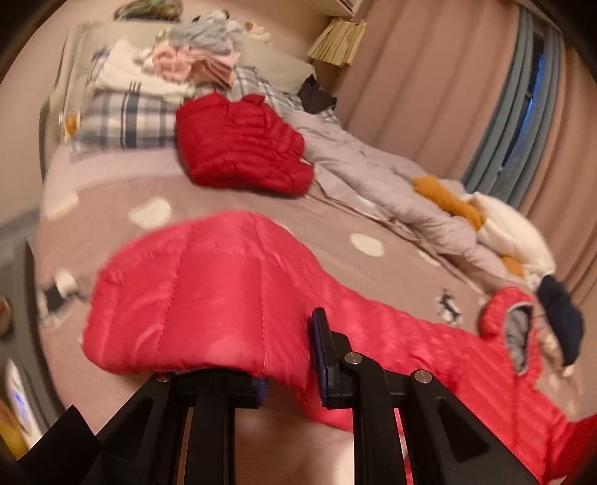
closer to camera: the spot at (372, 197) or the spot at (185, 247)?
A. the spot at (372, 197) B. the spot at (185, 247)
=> B.
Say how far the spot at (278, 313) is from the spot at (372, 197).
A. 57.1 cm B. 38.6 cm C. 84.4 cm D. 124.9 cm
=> A.
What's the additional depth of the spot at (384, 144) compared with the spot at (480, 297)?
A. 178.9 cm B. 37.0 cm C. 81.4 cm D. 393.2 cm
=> C.
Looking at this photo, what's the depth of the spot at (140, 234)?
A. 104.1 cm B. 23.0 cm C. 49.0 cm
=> B.
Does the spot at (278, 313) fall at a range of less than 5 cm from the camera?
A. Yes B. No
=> B.
